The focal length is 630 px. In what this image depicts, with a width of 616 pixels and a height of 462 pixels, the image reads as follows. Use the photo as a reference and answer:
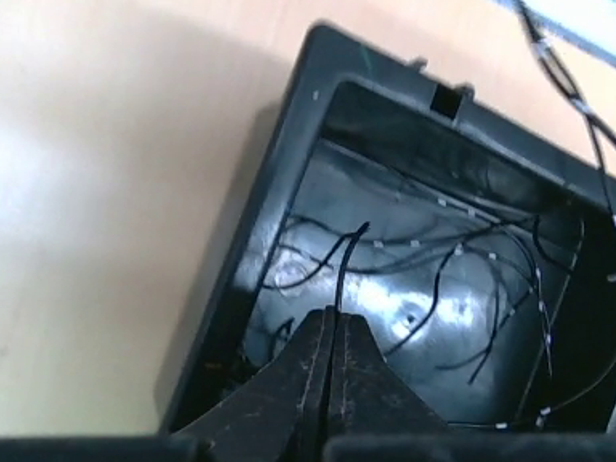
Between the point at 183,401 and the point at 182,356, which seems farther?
the point at 182,356

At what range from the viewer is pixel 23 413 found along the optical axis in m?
0.198

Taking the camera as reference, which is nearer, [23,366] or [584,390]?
[23,366]

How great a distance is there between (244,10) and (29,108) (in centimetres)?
7.2

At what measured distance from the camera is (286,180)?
0.438 ft

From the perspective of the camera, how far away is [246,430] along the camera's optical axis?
0.262 feet

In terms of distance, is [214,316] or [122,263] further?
[122,263]

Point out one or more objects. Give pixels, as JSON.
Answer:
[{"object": "thin black wire", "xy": [344, 263]}]

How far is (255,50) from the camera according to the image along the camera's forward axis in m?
0.208

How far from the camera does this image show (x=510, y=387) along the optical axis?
0.247 metres

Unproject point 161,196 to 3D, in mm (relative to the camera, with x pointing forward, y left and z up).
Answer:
(204, 46, 11)

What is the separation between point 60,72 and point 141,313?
0.077 meters

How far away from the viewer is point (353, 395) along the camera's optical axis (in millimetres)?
92

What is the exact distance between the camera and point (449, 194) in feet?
0.748

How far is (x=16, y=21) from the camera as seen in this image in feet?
0.617

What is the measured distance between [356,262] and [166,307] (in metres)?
0.066

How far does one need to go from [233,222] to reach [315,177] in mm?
31

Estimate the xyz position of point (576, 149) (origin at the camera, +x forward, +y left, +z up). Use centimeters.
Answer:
(24.9, -11.0, 3.3)
